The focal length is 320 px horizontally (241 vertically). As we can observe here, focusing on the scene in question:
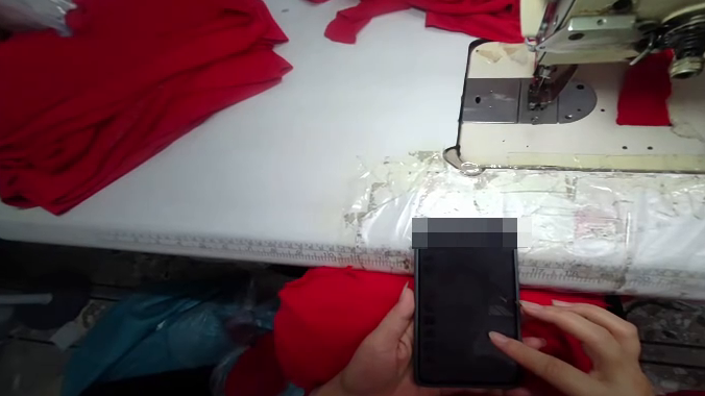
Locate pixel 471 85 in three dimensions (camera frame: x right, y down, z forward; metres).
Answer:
(0.115, -0.140, 0.319)

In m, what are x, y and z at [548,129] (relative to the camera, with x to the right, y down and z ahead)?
(0.172, -0.080, 0.277)

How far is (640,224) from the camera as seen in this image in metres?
0.218

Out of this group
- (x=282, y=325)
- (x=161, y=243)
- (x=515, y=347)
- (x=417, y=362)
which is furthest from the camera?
(x=161, y=243)

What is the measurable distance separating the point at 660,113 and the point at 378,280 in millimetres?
300

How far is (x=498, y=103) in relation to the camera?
301 mm

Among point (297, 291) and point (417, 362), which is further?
point (297, 291)

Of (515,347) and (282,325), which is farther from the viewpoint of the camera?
(282,325)

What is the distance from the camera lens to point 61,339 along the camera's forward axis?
4.015 ft

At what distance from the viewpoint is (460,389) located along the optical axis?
0.710 ft

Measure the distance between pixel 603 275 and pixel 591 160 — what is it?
0.411ft

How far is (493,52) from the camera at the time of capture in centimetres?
32.7

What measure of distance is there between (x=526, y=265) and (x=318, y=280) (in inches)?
6.88

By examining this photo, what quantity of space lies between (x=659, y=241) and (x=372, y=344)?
23.8 centimetres

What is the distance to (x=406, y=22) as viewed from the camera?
0.372 meters

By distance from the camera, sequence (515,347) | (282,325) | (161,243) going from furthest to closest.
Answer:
(161,243) → (282,325) → (515,347)

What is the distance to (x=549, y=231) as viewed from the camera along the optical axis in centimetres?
23.6

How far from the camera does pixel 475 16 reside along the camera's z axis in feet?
1.109

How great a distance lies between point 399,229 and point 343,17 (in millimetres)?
318

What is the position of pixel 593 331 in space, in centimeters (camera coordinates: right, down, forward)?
(14.5, 10.7, 16.4)

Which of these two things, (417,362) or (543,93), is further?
(543,93)

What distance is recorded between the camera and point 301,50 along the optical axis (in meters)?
0.399

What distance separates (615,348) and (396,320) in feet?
0.463
